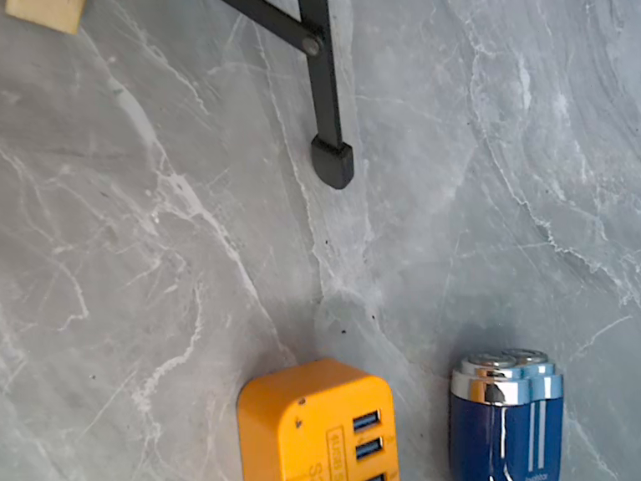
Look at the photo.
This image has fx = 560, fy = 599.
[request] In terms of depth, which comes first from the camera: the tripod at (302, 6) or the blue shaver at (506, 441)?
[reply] The tripod
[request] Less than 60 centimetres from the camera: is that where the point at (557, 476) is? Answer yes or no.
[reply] Yes
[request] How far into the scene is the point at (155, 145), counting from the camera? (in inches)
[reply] About 7.5 inches
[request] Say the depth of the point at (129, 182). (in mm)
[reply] About 187 millimetres
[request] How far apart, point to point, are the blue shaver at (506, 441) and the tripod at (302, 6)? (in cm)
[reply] About 18.6 centimetres
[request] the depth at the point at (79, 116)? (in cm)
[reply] About 17.8 centimetres
